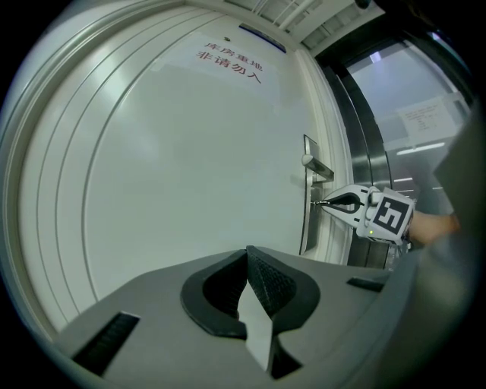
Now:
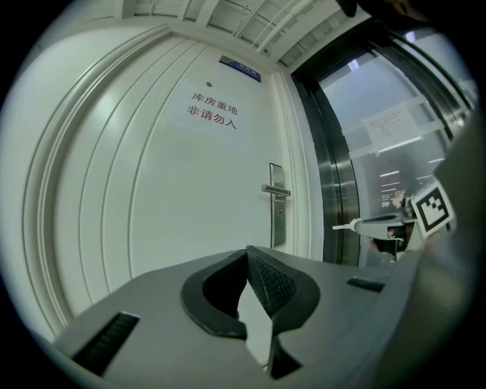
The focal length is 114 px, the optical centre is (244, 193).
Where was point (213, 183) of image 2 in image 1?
[223, 142]
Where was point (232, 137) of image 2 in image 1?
[256, 91]
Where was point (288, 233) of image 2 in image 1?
[321, 234]
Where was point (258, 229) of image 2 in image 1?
[287, 226]
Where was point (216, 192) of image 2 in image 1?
[226, 158]
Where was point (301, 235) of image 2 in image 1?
[337, 238]
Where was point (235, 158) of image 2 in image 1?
[260, 116]
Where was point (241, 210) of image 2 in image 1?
[265, 193]
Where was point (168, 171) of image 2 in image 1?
[152, 116]
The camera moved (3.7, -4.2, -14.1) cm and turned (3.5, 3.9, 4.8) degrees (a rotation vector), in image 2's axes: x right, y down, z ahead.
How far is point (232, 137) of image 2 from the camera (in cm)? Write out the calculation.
Same point in image 1: (256, 91)
Lens distortion: too large to triangulate
Depth by eye ~ 38.8 cm
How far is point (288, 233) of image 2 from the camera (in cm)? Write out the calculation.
Same point in image 1: (321, 234)
Lens distortion: too large to triangulate
Depth by eye ~ 43.3 cm
